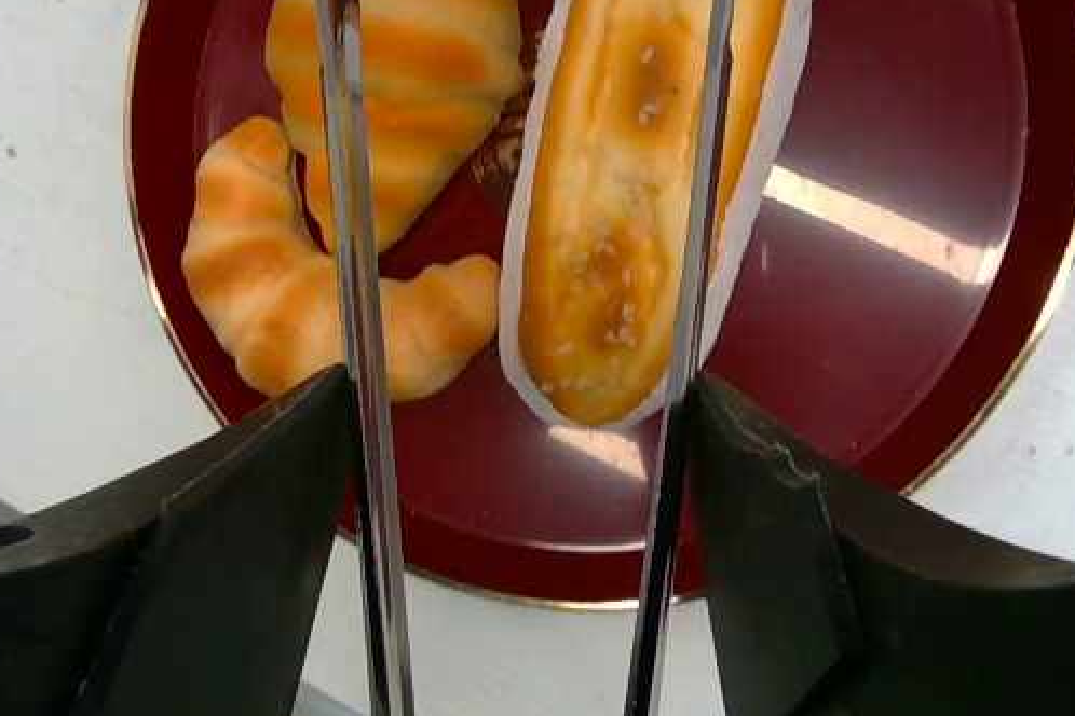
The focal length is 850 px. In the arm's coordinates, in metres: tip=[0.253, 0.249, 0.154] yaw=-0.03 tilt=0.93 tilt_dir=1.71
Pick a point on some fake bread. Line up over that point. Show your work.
Fake bread: pixel (603, 188)
Where the gripper would land: (603, 365)
Error right in the picture ~ 0.000 m
Error up in the picture ~ 0.050 m
Picture right, in the arm's axes = (cos(yaw), sin(yaw)) = (cos(-0.03), sin(-0.03)) = (1.000, -0.030)
Picture up, in the arm's axes = (-sin(yaw), cos(yaw)) = (0.030, 1.000)
Move = error right * picture right + error up * picture up = 0.000 * (1.000, -0.030) + 0.050 * (0.030, 1.000) = (0.002, 0.050) m
Goal = tip + move = (0.253, 0.249) + (0.002, 0.050) = (0.255, 0.299) m
Distance to move = sqrt(0.002**2 + 0.050**2) = 0.050 m
Lined up already (within 0.02 m)? 0.050 >= 0.02, so no
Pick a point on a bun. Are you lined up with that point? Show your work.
Bun: pixel (439, 7)
Where the gripper would land: (603, 365)
Error right in the picture ~ -0.048 m
Error up in the picture ~ 0.104 m
Picture right, in the arm's axes = (cos(yaw), sin(yaw)) = (cos(-0.03), sin(-0.03)) = (1.000, -0.030)
Picture up, in the arm's axes = (-sin(yaw), cos(yaw)) = (0.030, 1.000)
Move = error right * picture right + error up * picture up = -0.048 * (1.000, -0.030) + 0.104 * (0.030, 1.000) = (-0.045, 0.105) m
Goal = tip + move = (0.253, 0.249) + (-0.045, 0.105) = (0.208, 0.354) m
Distance to move = sqrt((-0.045)**2 + 0.105**2) = 0.114 m
Lined up (within 0.02 m)? 0.114 >= 0.02, so no
